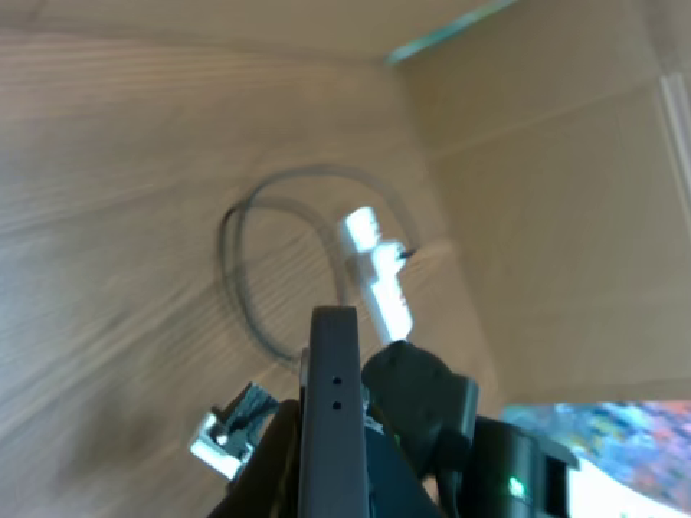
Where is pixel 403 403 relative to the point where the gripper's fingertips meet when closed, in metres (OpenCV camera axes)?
(0.035, 0.047, 0.166)

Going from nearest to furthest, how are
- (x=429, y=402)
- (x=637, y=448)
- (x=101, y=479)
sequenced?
(x=429, y=402) < (x=101, y=479) < (x=637, y=448)

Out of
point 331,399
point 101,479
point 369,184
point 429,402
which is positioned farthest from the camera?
point 369,184

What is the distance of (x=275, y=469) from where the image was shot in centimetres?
6.5

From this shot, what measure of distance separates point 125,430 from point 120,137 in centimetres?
26.4

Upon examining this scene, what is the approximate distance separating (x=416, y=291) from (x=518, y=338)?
0.345 metres

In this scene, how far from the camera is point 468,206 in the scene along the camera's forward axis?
1.009m

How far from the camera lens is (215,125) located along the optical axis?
1.764 ft

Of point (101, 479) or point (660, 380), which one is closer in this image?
point (101, 479)

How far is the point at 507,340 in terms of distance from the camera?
3.469ft

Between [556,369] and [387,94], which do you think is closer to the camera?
[387,94]

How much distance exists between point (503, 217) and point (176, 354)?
752mm

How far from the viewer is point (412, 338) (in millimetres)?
796

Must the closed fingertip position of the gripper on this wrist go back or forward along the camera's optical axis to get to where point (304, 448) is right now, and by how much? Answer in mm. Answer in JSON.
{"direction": "back", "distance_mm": 22}

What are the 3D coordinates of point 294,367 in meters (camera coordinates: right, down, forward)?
(-0.061, 0.128, 0.552)

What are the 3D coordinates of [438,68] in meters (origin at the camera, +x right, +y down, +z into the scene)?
(0.188, -0.388, 0.952)

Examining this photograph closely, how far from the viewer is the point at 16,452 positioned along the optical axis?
0.316m

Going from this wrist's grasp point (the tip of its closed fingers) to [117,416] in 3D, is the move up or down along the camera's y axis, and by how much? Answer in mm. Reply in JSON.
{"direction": "down", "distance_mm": 94}

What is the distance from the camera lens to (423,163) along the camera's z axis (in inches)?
39.56

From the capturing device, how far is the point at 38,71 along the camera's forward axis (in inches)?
15.22

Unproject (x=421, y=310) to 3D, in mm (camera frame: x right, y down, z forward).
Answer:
(135, 92, 843)

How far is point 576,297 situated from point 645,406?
0.850 feet

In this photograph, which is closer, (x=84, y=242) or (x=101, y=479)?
(x=101, y=479)

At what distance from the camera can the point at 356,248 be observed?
0.688 m

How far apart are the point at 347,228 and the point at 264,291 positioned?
19.1cm

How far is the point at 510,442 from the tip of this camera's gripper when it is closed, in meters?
0.251

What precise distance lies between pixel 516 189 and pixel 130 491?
2.759 feet
